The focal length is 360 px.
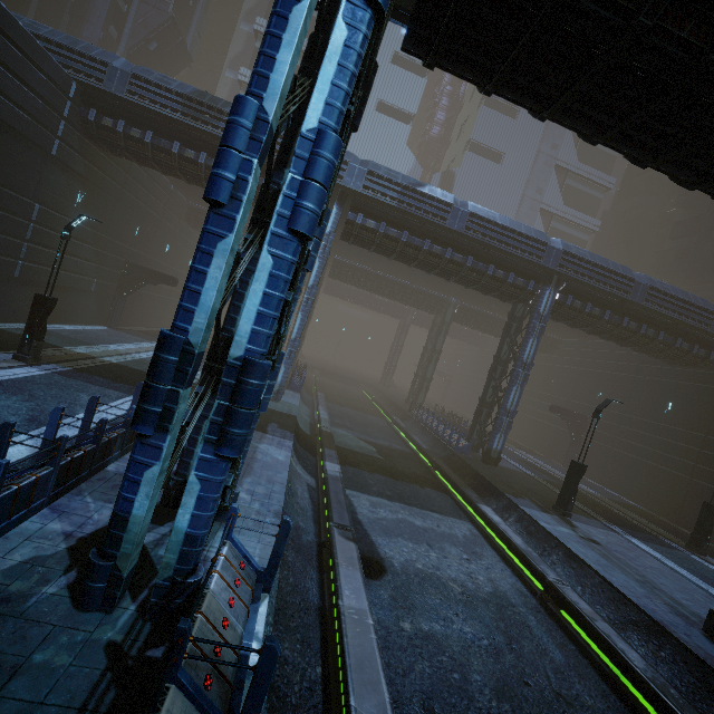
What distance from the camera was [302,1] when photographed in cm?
434

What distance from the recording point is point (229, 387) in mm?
4551

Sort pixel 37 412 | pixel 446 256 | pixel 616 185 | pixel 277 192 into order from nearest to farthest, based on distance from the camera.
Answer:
pixel 277 192, pixel 37 412, pixel 446 256, pixel 616 185

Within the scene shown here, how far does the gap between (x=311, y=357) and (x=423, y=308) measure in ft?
104

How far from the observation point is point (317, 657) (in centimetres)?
614

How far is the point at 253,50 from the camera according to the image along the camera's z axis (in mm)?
41938

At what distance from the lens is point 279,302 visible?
15.1 feet

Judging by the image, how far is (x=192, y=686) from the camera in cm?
339

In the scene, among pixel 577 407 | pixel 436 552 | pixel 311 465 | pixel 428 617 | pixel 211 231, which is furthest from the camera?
pixel 577 407

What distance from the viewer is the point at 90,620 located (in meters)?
4.42

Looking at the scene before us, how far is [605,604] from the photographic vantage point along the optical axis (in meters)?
10.3

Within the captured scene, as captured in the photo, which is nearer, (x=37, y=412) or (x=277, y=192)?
(x=277, y=192)

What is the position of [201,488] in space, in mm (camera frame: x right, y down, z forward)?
(-2003, 1687, 4594)

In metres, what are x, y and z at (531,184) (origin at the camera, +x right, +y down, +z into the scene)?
(22.85, -22.56, 46.72)

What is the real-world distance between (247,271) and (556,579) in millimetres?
11954

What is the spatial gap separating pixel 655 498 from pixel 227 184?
31.8 meters

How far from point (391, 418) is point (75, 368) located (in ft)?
74.3

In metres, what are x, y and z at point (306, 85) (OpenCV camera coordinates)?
(-0.92, -4.95, 6.50)

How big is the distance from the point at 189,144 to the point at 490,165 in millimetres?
40216

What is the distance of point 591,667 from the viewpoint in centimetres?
830

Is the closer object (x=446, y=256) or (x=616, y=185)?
(x=446, y=256)

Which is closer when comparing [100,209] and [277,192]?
[277,192]

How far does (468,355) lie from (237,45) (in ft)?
171
